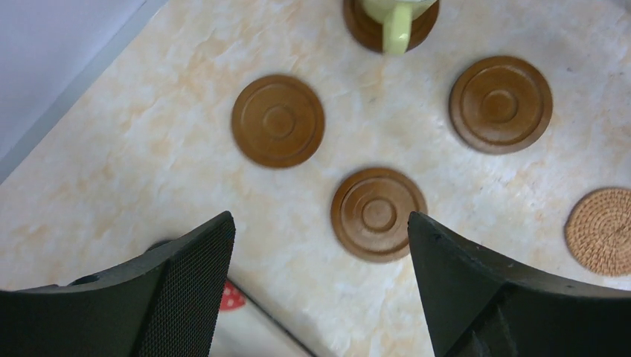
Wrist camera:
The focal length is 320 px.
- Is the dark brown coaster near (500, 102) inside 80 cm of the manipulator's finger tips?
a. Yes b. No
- a
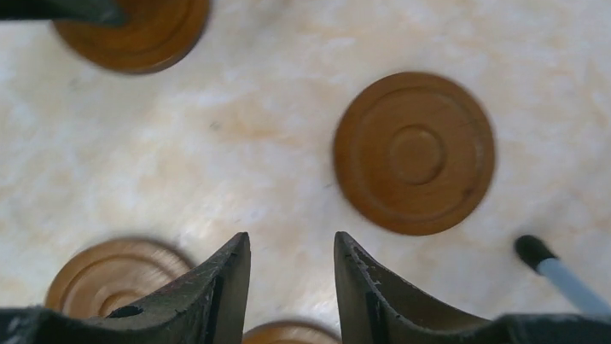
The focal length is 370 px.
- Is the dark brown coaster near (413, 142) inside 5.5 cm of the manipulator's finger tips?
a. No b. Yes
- a
